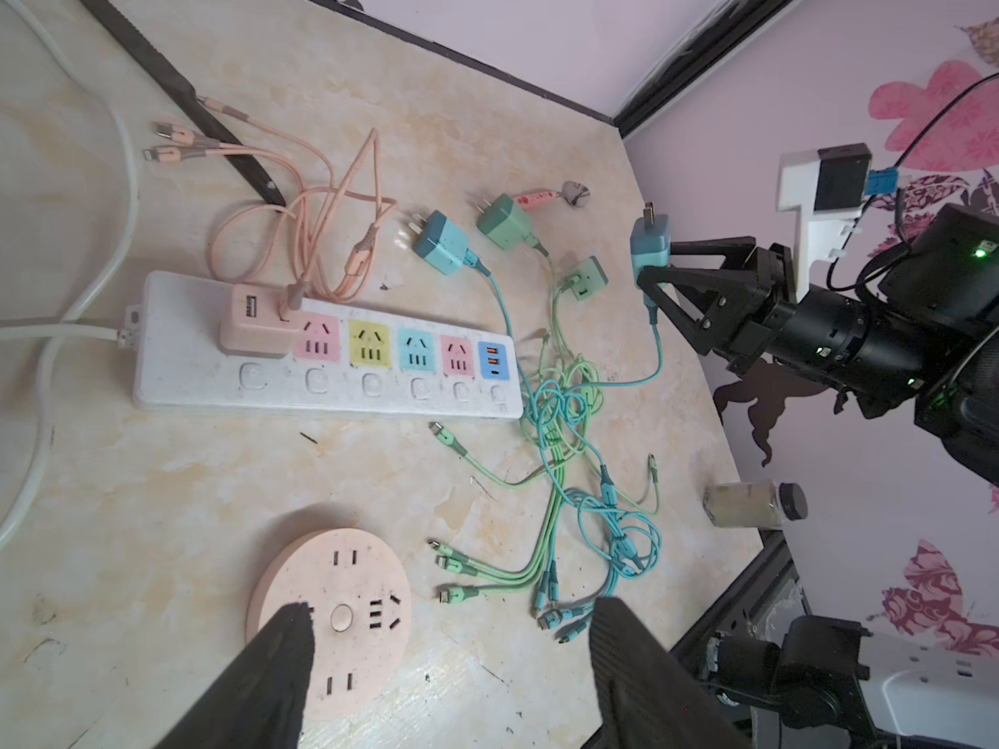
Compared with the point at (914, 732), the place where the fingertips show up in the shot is higher.
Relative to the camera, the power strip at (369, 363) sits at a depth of 13.2 in.
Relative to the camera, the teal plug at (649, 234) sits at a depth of 14.3 in.
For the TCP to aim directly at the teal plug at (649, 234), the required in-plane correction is 6.6 in to the right and 0.9 in up.
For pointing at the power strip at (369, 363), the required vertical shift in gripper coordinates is down.
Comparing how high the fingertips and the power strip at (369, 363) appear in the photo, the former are lower.
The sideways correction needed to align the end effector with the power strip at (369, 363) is 2.3 in to the left.
